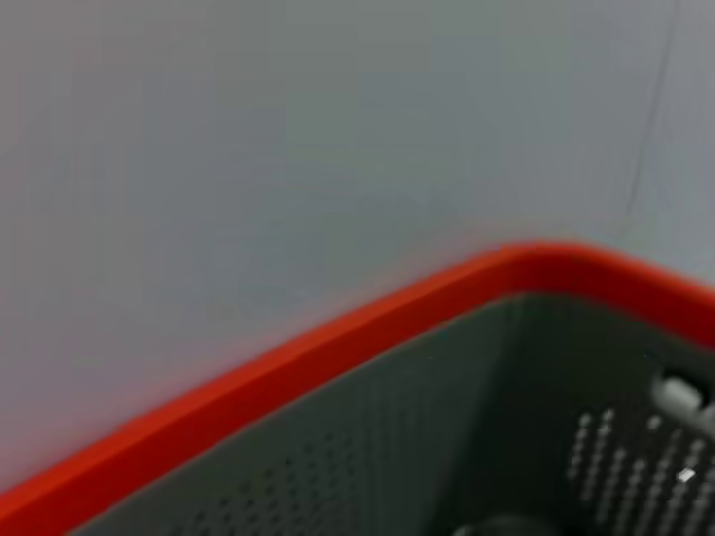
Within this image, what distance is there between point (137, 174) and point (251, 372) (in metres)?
0.09

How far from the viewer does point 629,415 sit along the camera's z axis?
32.5 centimetres

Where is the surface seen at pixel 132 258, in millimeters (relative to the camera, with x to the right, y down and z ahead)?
(-63, -4, 199)

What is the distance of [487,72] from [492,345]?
13.4 centimetres

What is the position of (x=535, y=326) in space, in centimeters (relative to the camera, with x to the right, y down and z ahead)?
(9.0, 2.6, 33.0)

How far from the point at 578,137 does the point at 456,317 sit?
0.345 feet

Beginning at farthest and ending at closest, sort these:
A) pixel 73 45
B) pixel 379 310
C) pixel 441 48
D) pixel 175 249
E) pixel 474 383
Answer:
1. pixel 474 383
2. pixel 379 310
3. pixel 441 48
4. pixel 175 249
5. pixel 73 45

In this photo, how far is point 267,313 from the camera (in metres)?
0.24

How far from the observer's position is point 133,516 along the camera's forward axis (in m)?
0.24

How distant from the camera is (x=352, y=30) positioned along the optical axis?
20.9cm

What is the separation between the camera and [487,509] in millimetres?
392

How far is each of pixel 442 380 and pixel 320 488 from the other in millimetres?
75

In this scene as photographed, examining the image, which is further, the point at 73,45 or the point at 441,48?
the point at 441,48

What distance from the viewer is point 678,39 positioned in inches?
13.68

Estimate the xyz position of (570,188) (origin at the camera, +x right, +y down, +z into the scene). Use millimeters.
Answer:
(110, -42, 342)

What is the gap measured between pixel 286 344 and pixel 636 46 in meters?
0.22

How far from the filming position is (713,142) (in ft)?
1.42

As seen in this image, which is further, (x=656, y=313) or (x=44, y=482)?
(x=656, y=313)

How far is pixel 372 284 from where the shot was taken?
27.3cm

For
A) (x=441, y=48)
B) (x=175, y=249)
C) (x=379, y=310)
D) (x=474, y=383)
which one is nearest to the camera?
(x=175, y=249)

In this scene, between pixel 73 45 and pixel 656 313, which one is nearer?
pixel 73 45

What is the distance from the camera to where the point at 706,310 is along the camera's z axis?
28.2cm

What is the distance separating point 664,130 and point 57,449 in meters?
0.34
